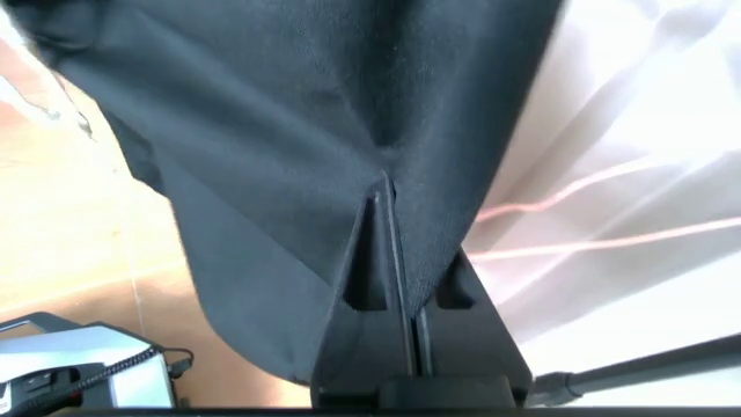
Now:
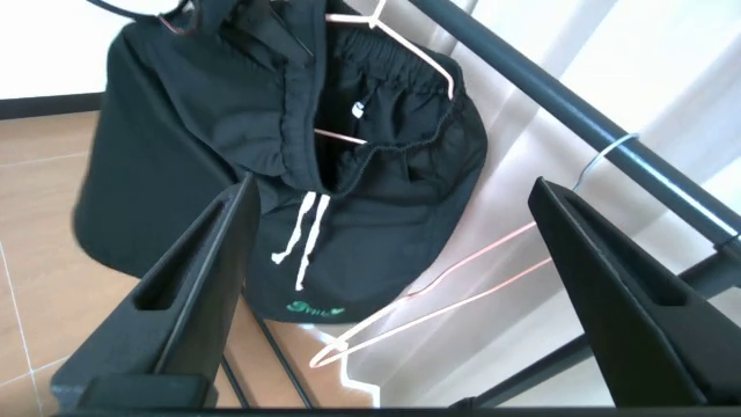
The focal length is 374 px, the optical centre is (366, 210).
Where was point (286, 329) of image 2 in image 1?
hidden
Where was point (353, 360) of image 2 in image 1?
hidden
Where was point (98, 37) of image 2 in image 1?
out of view
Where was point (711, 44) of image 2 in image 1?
out of view
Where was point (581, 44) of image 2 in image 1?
out of view
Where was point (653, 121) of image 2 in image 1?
out of view
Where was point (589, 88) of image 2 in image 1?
out of view
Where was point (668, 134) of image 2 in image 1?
out of view
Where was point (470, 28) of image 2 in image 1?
out of view
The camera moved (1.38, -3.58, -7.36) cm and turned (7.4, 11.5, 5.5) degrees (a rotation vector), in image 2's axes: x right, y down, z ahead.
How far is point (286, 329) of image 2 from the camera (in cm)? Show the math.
Same point in image 1: hidden, so can't triangulate
Depth ~ 130.3 cm
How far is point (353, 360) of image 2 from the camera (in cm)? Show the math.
Same point in image 1: hidden, so can't triangulate
Depth ~ 130.9 cm
